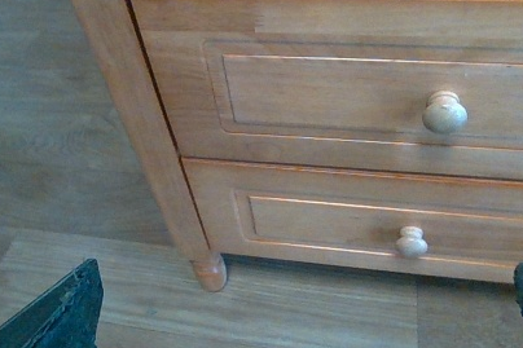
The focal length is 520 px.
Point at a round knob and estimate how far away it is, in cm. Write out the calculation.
Pixel: (445, 115)
Endpoints: (423, 123), (460, 104)
Apparent span = sqrt((460 - 423)**2 + (123 - 104)**2) = 42 px
Real span ~ 2.3 cm
Distance = focal length * real span / apparent span = 520 * 2.3 / 42 = 28.5 cm
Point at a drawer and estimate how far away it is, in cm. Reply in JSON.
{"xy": [278, 212], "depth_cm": 44.5}
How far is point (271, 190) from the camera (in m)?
0.421
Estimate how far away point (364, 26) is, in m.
0.284
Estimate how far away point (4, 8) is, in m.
1.093
